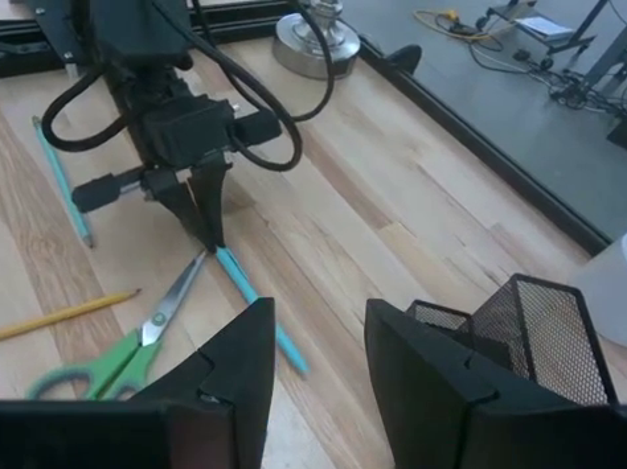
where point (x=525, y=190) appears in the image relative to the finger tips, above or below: above
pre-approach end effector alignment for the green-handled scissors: left by 0.13 metres, then down by 0.14 metres
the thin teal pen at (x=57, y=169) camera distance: 0.42 metres
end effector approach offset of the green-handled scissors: 0.16 metres
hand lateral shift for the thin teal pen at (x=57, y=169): left by 0.23 metres
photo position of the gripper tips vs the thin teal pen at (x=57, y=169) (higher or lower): lower
